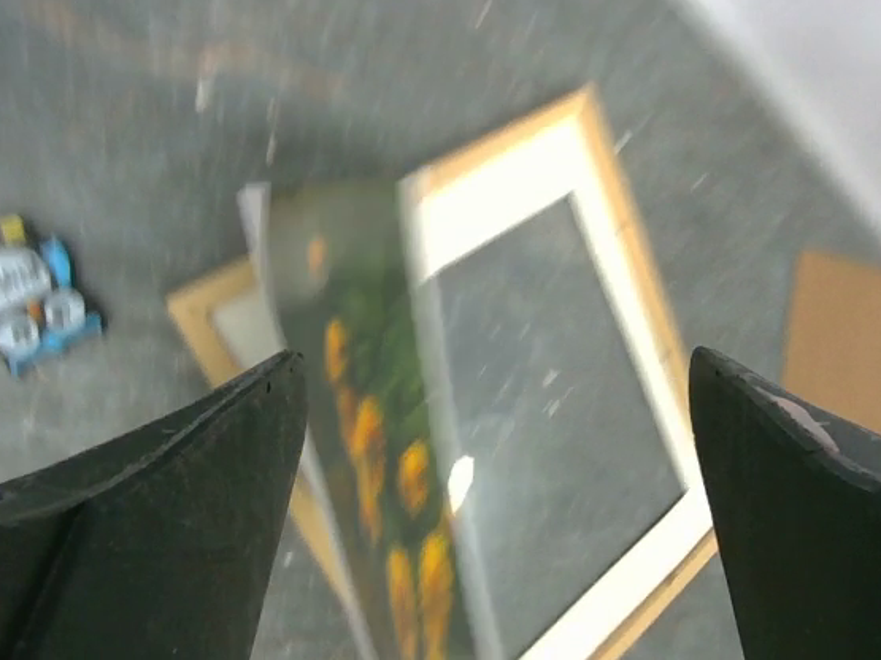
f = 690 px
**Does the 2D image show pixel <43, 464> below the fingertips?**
yes

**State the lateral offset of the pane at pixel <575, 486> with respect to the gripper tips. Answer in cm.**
6.0 to the right

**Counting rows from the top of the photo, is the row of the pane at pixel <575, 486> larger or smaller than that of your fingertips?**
larger

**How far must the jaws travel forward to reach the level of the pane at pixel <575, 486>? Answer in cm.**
14.6

